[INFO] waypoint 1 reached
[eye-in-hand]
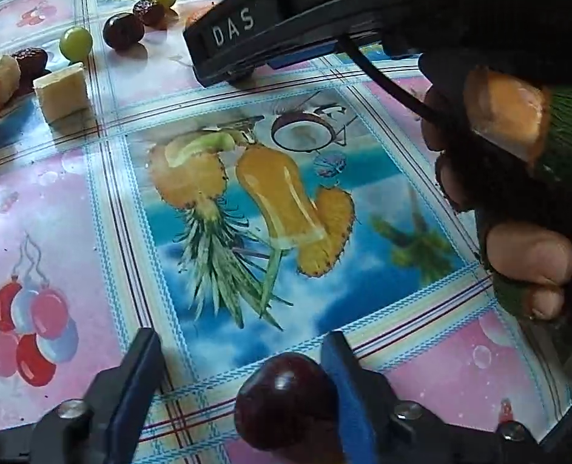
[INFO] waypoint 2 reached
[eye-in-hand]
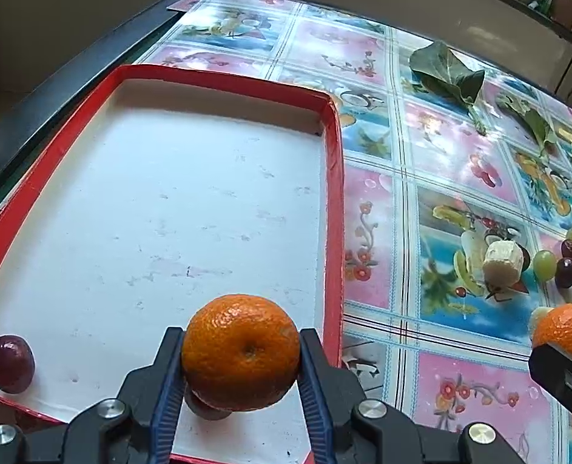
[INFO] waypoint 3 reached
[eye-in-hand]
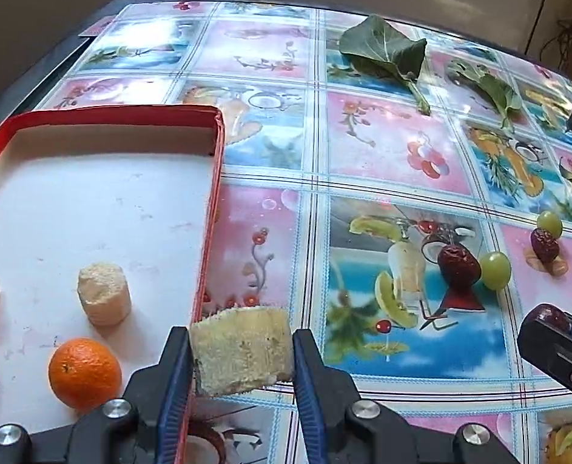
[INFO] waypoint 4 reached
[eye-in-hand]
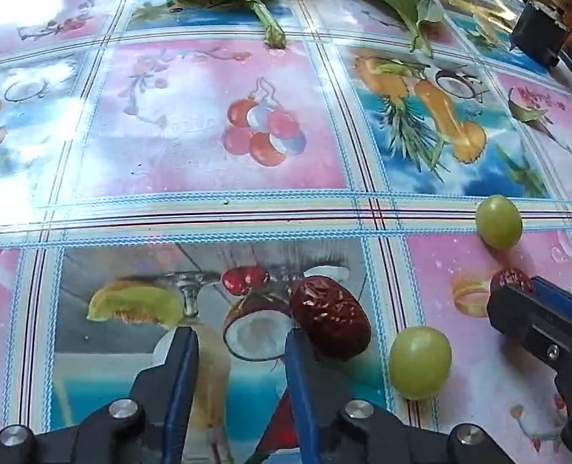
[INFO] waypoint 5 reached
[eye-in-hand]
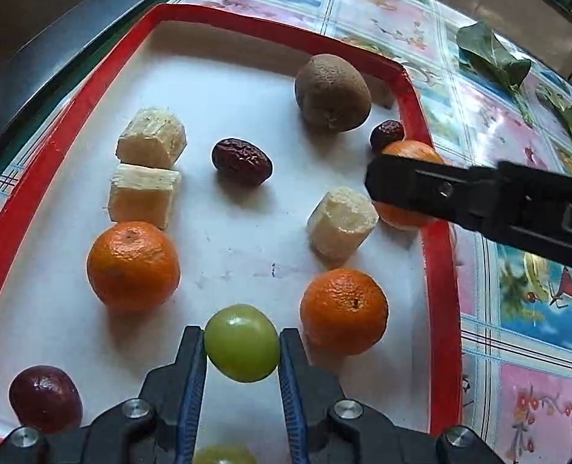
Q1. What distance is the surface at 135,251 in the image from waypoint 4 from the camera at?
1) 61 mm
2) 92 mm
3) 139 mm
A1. 3

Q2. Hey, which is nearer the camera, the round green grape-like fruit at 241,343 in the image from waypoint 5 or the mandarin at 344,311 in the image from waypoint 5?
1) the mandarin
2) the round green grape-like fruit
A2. 2

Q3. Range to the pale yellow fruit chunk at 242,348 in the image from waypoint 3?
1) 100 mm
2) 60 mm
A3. 1

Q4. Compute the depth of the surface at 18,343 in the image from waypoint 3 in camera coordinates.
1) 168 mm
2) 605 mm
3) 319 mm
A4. 1

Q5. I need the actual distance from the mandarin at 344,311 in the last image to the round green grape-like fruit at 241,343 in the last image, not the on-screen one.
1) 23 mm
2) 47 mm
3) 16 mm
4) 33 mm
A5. 2

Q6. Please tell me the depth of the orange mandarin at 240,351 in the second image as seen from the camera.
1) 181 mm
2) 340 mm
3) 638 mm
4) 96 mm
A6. 4

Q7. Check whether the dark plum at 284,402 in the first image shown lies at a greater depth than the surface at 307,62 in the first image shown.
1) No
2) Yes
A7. 1

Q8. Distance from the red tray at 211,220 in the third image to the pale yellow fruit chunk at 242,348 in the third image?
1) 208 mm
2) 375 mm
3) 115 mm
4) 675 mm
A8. 3

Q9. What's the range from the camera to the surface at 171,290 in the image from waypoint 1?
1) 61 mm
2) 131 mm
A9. 2

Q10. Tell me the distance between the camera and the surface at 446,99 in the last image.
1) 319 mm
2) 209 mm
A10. 1

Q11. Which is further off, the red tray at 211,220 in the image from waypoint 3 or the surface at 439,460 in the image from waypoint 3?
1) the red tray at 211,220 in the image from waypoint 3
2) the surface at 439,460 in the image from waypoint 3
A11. 1

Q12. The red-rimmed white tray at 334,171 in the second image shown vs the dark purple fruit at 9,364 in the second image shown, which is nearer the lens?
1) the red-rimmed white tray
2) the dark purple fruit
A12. 2

